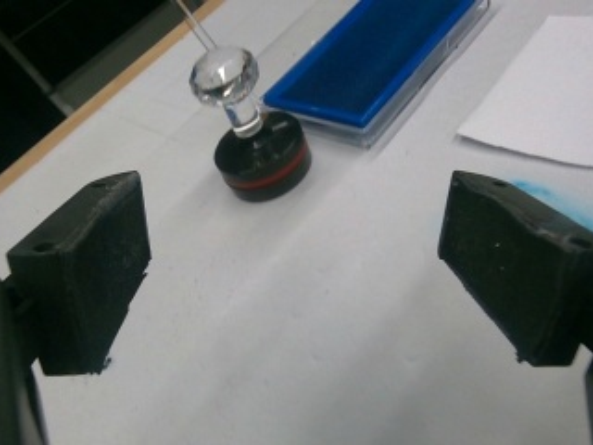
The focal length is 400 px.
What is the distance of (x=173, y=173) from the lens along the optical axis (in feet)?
0.91

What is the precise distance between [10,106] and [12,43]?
0.702ft

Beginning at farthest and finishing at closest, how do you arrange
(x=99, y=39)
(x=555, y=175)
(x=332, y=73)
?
(x=99, y=39)
(x=332, y=73)
(x=555, y=175)

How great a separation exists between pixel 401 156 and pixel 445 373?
111 mm

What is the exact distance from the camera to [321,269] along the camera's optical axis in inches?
7.27

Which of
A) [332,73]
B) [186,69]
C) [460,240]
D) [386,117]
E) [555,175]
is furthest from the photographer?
[186,69]

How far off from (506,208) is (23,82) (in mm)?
1712

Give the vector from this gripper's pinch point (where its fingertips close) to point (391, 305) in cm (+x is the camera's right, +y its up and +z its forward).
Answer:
(3.9, -3.8, 5.5)

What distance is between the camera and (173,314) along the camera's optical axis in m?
0.20

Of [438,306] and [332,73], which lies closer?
[438,306]

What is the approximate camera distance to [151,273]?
22.2cm

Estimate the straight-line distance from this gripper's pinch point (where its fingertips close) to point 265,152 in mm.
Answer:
110

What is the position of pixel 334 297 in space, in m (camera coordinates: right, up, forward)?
(0.016, -0.032, 0.174)

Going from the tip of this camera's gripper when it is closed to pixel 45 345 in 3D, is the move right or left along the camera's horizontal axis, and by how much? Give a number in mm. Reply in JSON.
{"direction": "left", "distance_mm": 45}

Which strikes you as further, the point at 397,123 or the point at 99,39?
the point at 99,39

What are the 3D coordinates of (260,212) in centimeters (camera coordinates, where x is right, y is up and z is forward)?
(-2.0, 0.6, 22.2)

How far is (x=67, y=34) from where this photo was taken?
141.3 cm

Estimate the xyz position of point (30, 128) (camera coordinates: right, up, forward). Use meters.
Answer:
(-0.994, 0.350, 1.442)

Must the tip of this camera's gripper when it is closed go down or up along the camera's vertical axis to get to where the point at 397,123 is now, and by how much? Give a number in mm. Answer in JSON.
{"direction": "up", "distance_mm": 51}

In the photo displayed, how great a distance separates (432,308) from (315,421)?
0.199ft

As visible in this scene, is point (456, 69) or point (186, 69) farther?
point (186, 69)

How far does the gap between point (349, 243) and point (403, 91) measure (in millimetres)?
97

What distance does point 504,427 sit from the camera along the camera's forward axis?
0.13 metres

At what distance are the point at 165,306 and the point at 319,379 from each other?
0.300ft

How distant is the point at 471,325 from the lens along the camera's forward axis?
148 millimetres

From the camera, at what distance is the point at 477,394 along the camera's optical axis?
13.4 centimetres

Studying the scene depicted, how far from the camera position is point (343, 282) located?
17.7 centimetres
